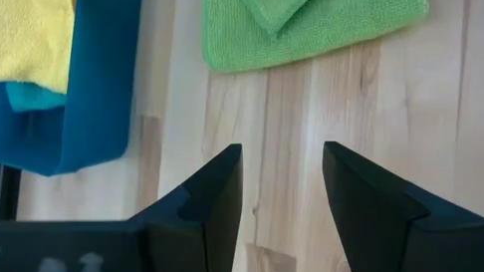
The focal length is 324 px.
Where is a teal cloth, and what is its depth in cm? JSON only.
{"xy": [35, 98], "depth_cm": 34.1}
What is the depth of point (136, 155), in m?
0.298
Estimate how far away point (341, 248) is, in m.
0.204
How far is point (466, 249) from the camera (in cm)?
4.4
